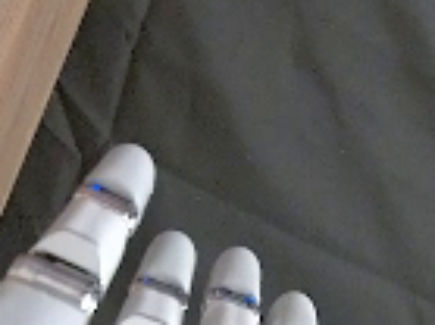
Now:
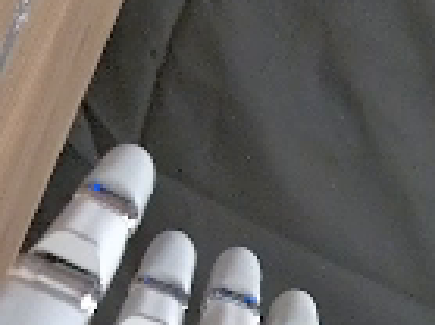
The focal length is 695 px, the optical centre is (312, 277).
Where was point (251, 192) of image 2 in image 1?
[227, 174]
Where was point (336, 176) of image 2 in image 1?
[310, 158]
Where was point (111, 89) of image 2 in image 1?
[84, 68]
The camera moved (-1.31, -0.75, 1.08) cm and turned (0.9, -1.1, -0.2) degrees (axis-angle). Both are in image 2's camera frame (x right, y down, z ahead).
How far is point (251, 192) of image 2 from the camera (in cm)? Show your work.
Match in image 1: (227, 174)
Lens distortion: small, but non-square pixels can throw off triangulation
Depth ≈ 72.4 cm
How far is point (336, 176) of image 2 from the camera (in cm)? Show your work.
Match in image 1: (310, 158)
Lens distortion: small, but non-square pixels can throw off triangulation
Depth ≈ 74.2 cm
